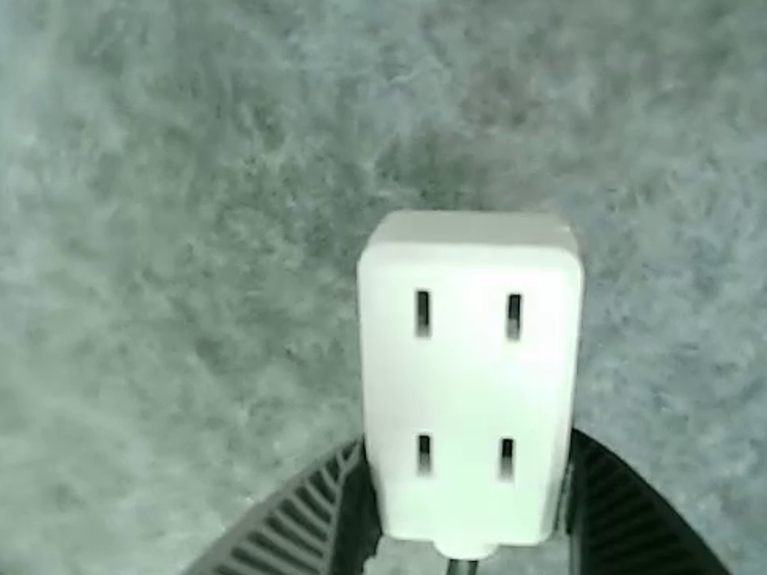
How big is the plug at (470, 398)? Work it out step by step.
True size ≈ 5.8 cm
Opposite edges: (470, 213), (470, 558)
Apparent size = 558 - 213 = 345 px
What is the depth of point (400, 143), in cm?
13.8
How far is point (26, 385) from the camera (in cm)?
16.9
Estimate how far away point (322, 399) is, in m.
0.159
